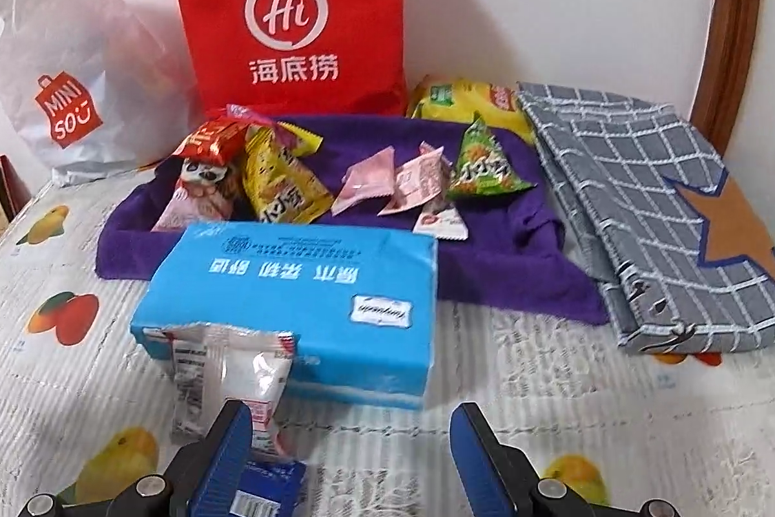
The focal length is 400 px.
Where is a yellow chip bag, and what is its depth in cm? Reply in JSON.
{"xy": [283, 192], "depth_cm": 28.5}
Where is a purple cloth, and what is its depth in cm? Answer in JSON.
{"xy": [509, 262], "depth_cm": 22.9}
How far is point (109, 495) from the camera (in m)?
0.176
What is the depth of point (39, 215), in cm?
38.0
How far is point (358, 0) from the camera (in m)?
0.286
